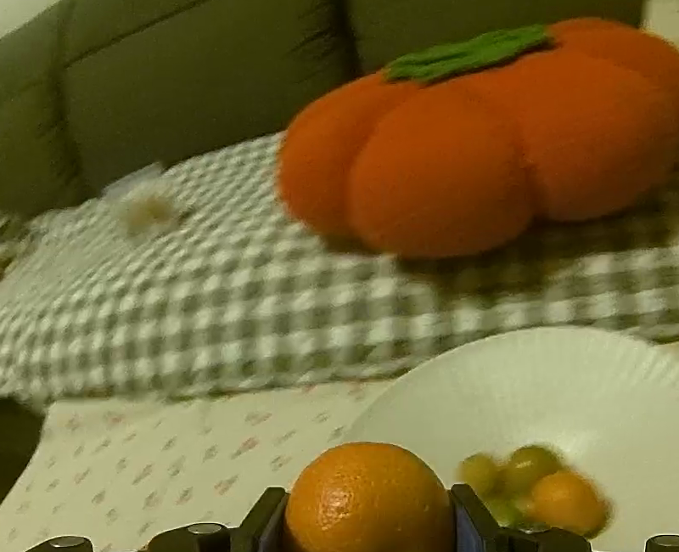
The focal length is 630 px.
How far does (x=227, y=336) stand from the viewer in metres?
0.49

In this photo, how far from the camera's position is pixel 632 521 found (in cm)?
25.9

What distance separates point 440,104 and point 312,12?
0.57 metres

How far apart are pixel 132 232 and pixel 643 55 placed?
0.56 meters

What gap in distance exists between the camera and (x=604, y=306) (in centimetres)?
38.2

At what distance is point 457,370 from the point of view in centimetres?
37.1

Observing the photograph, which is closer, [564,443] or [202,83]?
[564,443]

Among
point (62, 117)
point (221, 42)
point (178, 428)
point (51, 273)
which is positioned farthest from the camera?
point (62, 117)

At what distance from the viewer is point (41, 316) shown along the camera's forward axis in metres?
0.63

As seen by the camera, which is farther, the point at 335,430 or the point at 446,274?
the point at 446,274

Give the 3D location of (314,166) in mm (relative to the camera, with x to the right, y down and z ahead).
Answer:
(-19, -81, 466)

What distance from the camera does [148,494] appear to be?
0.43m

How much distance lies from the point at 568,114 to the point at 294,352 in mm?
256

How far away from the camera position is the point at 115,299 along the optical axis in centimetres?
57.7

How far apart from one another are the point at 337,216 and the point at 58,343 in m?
0.32

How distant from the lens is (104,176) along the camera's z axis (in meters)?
1.13

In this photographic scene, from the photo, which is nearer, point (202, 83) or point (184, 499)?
point (184, 499)

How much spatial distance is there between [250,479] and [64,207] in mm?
938

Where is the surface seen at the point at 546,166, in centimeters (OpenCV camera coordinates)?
(13.0, -7.1, 38.4)

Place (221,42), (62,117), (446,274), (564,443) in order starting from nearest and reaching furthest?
(564,443) < (446,274) < (221,42) < (62,117)

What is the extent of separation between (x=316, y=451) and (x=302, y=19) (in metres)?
0.72

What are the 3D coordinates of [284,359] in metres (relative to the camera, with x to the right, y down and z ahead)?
(-0.041, 0.062, 0.468)

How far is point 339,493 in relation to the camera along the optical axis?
0.11 m
